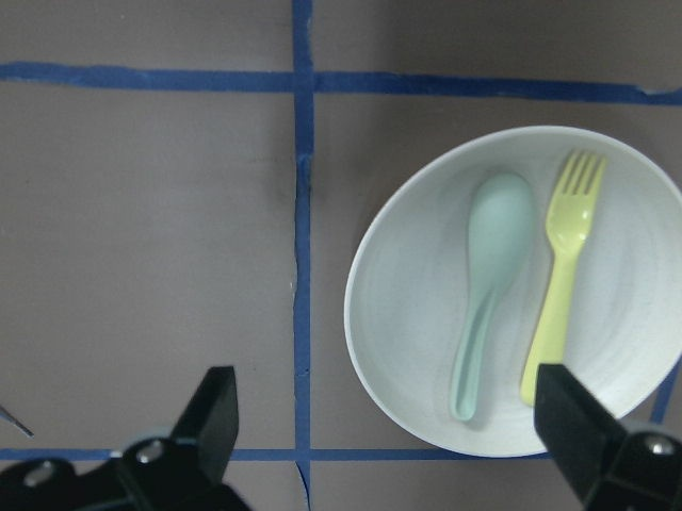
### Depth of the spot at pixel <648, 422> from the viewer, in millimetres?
Maybe 342 mm.

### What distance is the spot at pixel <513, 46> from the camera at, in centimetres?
Somewhere near 24.9 cm.

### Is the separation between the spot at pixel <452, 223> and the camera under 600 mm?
yes

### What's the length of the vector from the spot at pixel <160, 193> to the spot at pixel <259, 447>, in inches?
Somewhere around 7.0 in.

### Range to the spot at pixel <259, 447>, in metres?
Estimated at 0.329 m.

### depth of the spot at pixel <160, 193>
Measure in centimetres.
Roughly 26.5 cm from the viewpoint.

